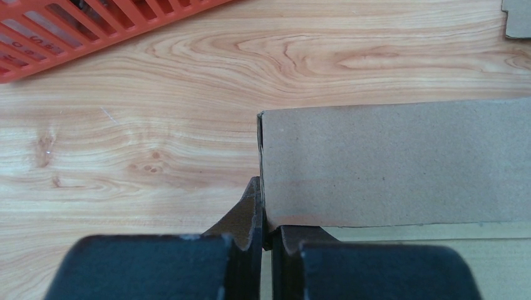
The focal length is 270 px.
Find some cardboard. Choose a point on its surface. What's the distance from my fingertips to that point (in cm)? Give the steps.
Where the fingertips would meet: pixel (267, 184), depth ≈ 14.9 cm
Cardboard: pixel (369, 165), depth ≈ 9.5 cm
Ahead = object depth - fingertip depth = 9.5 - 14.9 = -5.4 cm
Right of the fingertips ≈ 3.6 cm
Down from the fingertips ≈ -1.3 cm
Distance = sqrt(ahead^2 + right^2 + down^2) = sqrt((-5.4)^2 + 3.6^2 + (-1.3)^2) = 6.6 cm
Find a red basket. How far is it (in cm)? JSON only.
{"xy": [54, 30], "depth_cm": 18.7}
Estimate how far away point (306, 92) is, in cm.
20.8
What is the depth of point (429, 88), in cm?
20.2
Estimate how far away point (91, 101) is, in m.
0.218
